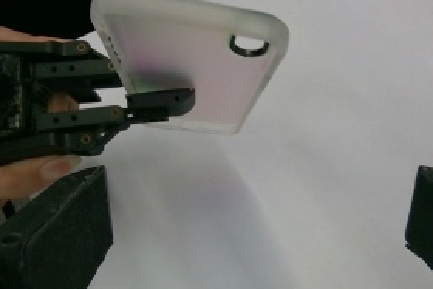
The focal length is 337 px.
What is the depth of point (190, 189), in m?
0.29
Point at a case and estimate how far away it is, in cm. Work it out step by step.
Location: (190, 67)
Opposite edges: (107, 49), (267, 79)
Size in pixels = sqrt((267 - 107)^2 + (79 - 49)^2) = 163 px
Actual size: about 7.7 cm
Distance from the camera = focal length * actual size / size in pixels = 337 * 7.7 / 163 = 15.9 cm
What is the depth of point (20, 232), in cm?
6.2
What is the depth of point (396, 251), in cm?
24.2
